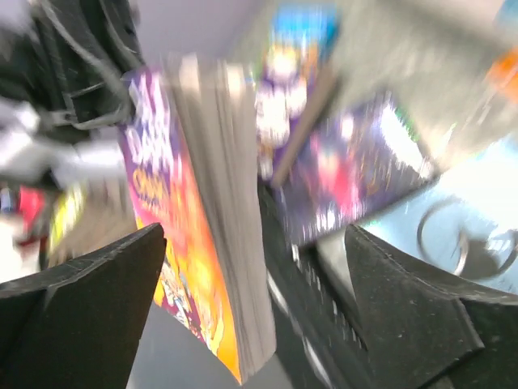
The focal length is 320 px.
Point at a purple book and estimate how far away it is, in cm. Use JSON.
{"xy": [362, 161], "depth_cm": 42.1}
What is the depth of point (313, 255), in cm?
45.5
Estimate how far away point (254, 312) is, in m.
0.193
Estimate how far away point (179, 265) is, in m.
0.220
